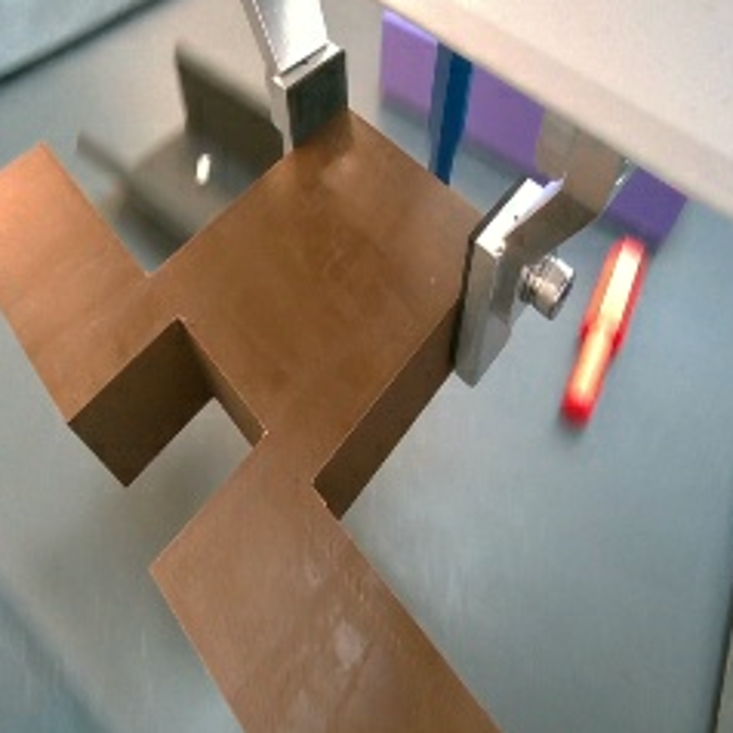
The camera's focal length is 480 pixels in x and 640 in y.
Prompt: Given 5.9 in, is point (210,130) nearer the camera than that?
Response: Nope.

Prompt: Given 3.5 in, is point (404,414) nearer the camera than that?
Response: Nope.

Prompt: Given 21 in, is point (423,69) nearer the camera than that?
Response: Yep.

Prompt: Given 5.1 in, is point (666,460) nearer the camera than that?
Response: Nope.

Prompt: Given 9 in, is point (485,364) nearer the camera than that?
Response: Yep.

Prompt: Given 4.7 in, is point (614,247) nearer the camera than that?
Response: Nope.

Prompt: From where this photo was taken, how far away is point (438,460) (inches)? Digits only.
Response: 9.6

